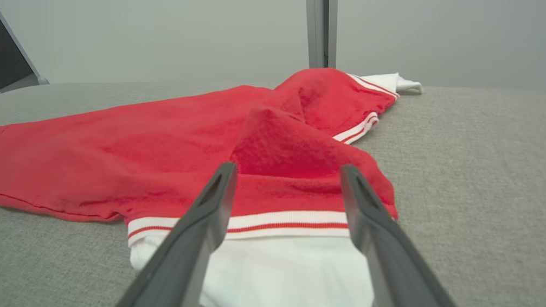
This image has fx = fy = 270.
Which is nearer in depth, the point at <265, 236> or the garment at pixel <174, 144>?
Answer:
The point at <265, 236> sits closer.
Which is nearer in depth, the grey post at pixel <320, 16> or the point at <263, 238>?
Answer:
The point at <263, 238> sits closer.
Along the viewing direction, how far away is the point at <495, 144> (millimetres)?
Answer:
208 millimetres.
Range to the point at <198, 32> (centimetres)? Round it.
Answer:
68 centimetres from the camera.
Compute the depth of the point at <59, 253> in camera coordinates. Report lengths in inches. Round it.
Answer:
Maybe 7 inches.
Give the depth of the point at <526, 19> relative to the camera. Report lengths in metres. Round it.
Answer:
About 0.44 metres from the camera.
